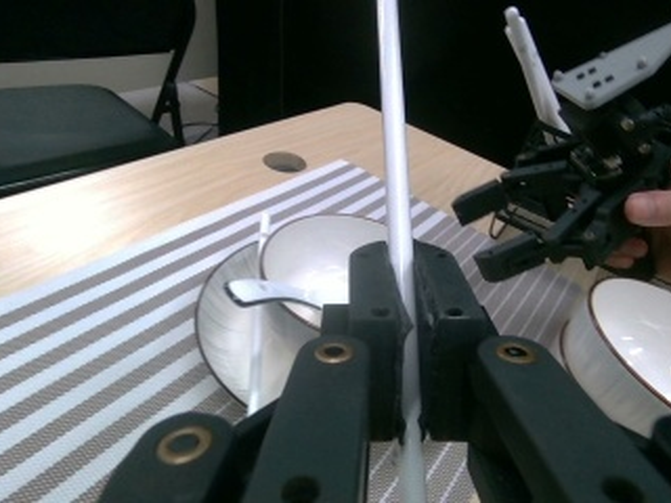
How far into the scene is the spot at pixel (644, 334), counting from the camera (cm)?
Somewhere near 28.6 cm.
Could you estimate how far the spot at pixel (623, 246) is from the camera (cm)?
Roughly 30.3 cm from the viewpoint.
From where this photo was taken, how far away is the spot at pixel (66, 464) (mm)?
232 mm, roughly.
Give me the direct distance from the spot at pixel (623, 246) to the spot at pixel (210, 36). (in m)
Approximately 2.103 m.
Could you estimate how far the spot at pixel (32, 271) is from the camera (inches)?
Estimated at 13.0 in.
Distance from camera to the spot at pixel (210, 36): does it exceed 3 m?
no
